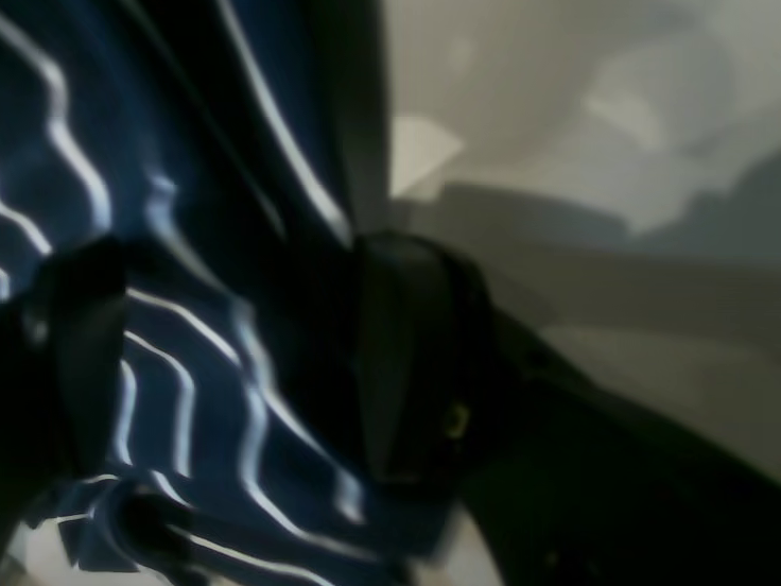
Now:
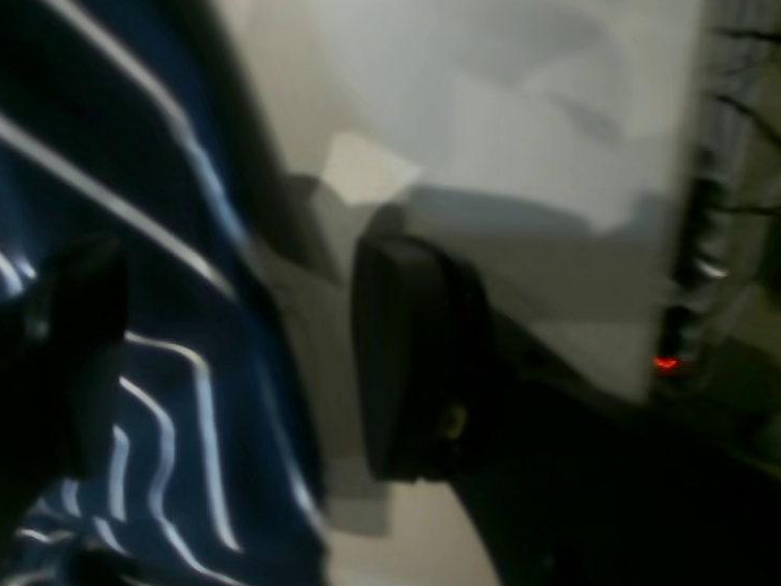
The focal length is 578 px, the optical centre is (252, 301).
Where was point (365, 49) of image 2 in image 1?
out of view
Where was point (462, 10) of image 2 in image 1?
out of view
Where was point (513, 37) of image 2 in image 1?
out of view
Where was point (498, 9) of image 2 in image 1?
out of view
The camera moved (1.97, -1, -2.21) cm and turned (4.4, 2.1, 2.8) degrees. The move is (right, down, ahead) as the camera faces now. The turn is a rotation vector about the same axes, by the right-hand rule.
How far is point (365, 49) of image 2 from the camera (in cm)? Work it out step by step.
In image 1: out of view, so can't triangulate
Depth ≈ 9.9 cm
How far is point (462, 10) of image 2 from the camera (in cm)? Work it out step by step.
In image 1: out of view, so can't triangulate
Depth ≈ 9.0 cm
